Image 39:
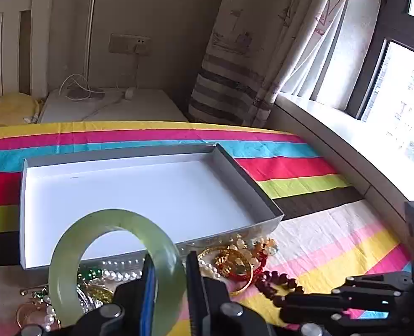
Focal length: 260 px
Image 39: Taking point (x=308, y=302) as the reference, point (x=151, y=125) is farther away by 0.31 m.
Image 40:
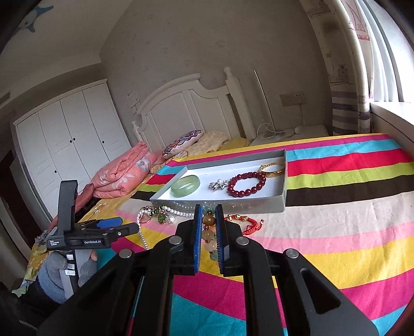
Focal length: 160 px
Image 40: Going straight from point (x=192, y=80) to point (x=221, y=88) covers 0.27 m.
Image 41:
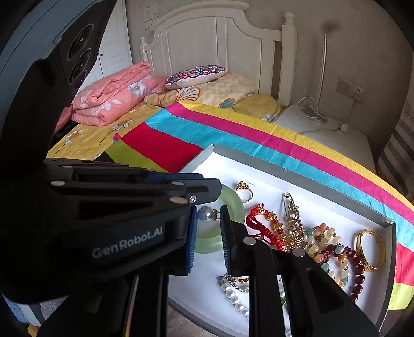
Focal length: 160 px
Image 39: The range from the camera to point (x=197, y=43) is 1.10 m.
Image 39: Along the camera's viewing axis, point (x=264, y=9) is 0.77 m out.
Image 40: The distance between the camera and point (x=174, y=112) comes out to 1.47 m.
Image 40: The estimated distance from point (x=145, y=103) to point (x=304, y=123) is 1.58 m.
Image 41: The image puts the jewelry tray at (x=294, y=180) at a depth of 0.16 m.
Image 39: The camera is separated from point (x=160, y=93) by 1.11 m.
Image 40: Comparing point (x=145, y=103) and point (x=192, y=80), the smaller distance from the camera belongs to point (x=192, y=80).
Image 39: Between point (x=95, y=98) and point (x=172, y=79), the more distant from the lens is point (x=172, y=79).
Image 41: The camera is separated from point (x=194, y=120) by 0.33 m.
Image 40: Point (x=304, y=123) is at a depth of 0.92 m.
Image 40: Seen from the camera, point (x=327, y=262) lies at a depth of 0.11 m.
